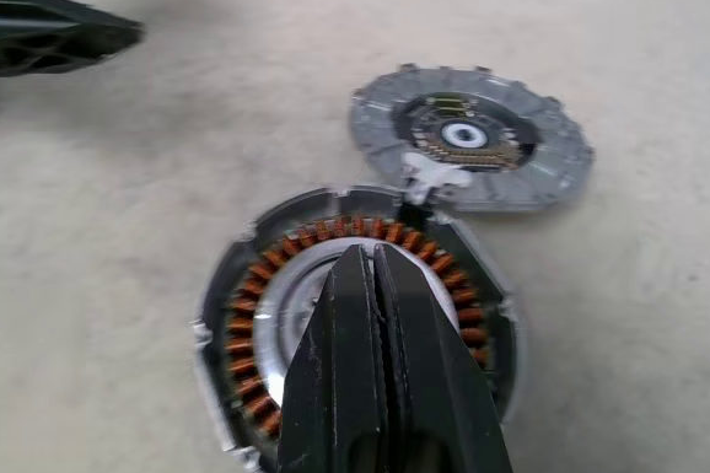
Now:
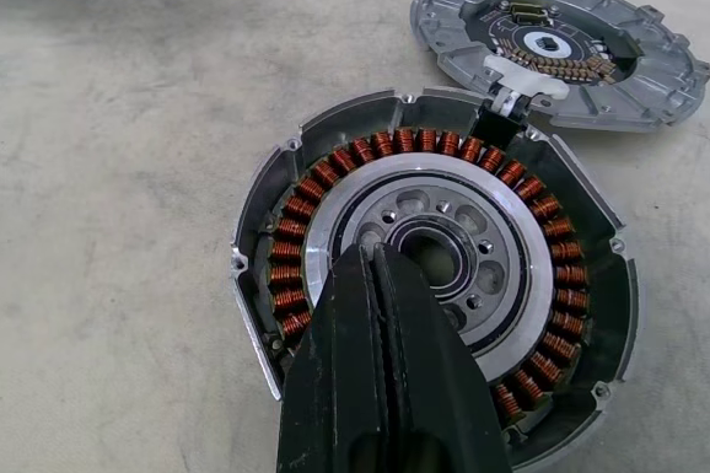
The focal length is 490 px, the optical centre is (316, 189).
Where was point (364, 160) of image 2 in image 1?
[306, 245]
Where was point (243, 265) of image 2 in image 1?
[208, 338]
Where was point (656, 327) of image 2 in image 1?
[554, 375]
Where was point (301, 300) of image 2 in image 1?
[252, 366]
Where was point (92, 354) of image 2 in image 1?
[86, 417]
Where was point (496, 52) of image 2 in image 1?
[419, 146]
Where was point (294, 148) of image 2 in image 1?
[251, 237]
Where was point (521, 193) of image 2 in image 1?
[435, 267]
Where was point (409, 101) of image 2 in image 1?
[342, 194]
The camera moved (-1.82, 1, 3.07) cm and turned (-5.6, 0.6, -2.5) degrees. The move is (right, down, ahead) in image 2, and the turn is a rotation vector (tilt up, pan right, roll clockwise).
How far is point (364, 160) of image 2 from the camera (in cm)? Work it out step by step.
In image 1: (306, 245)
Lens distortion: small
Corrected for the turn = (306, 245) rotated by (5.6, -0.6, 2.5) degrees = (300, 196)
Parallax in x = 300 − 364 = -64 px
Pixels from centre = 300 − 316 = -16 px
Depth = (focal length × move right − pixels from centre × move ahead) ÷ parallax = (490 × (-1.82) − (-16) × 3.07) ÷ (-64) = (-891.8 − (-49.12)) ÷ (-64) = -842.68 ÷ (-64) = 13.2 cm
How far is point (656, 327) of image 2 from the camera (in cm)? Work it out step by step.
In image 1: (554, 375)
Lens distortion: small
Corrected for the turn = (554, 375) rotated by (5.6, -0.6, 2.5) degrees = (533, 331)
Parallax in x = 533 − 656 = -123 px
Pixels from centre = 533 − 316 = 217 px
Depth = (focal length × move right − pixels from centre × move ahead) ÷ parallax = (490 × (-1.82) − 217 × 3.07) ÷ (-123) = (-891.8 − 666.19) ÷ (-123) = -1557.99 ÷ (-123) = 12.7 cm
